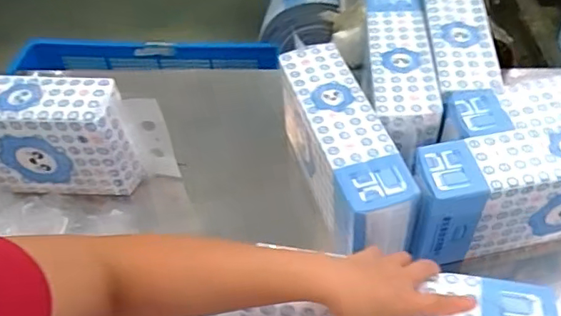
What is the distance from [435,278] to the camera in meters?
0.52

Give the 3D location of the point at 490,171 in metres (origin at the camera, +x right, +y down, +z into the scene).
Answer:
(0.256, 0.016, 0.610)

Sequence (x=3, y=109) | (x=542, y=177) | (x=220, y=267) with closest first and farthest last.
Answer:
(x=220, y=267), (x=542, y=177), (x=3, y=109)

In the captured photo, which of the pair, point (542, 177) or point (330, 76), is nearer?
point (542, 177)

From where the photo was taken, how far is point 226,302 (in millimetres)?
452

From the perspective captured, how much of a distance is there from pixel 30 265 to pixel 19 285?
0.03 meters

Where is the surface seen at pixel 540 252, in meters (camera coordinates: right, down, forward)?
(0.390, 0.140, 0.728)

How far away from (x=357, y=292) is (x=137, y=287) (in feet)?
0.61

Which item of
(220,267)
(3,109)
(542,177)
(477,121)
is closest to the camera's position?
(220,267)

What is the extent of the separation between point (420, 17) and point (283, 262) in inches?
21.90

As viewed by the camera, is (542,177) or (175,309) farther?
(542,177)

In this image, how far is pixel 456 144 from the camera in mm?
639

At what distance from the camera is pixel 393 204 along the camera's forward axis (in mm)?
599

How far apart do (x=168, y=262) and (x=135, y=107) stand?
1.273 feet

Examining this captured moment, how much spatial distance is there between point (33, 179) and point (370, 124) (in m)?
0.52

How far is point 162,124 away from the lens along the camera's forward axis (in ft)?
2.60

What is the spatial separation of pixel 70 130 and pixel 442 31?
55.9 cm

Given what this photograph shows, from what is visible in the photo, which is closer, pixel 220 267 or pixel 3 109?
pixel 220 267

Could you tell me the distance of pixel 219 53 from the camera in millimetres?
1671

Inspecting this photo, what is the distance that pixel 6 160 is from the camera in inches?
31.55

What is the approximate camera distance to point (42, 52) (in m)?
1.77

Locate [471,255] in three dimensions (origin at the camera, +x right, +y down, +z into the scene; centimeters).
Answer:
(26.8, 13.6, 69.1)

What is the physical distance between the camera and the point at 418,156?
633 millimetres
